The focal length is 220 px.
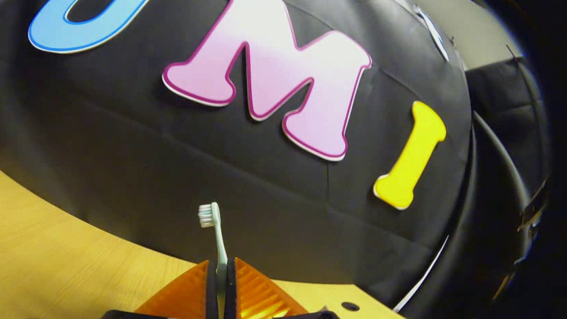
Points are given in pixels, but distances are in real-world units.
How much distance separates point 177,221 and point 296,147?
259 mm

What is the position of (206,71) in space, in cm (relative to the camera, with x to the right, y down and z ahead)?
(-11.2, -15.9, 30.1)

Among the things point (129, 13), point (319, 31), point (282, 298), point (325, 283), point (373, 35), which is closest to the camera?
point (282, 298)

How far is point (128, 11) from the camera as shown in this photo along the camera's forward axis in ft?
0.724

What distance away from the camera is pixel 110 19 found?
20.9 cm

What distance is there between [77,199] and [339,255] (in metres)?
0.604

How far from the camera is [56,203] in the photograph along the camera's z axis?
25.7 cm

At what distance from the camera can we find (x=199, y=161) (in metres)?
0.328

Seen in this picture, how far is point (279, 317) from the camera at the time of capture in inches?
2.55

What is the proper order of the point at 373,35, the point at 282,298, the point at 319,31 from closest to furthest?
the point at 282,298 → the point at 319,31 → the point at 373,35

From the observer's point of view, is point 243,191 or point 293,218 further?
point 293,218

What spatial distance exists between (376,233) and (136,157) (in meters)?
0.571

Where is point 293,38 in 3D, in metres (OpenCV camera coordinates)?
(0.035, -0.253, 0.352)

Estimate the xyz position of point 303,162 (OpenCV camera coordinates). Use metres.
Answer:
(0.037, 0.006, 0.392)

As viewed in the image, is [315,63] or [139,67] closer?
[139,67]

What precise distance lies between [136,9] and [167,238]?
1.623 ft

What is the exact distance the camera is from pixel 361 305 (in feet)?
1.415

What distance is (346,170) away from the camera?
428mm

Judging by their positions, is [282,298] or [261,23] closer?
[282,298]

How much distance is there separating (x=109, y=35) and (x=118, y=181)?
11.84 inches

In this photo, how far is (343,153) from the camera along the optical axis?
16.44 inches

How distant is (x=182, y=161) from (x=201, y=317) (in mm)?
298

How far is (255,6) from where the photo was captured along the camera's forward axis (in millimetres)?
317
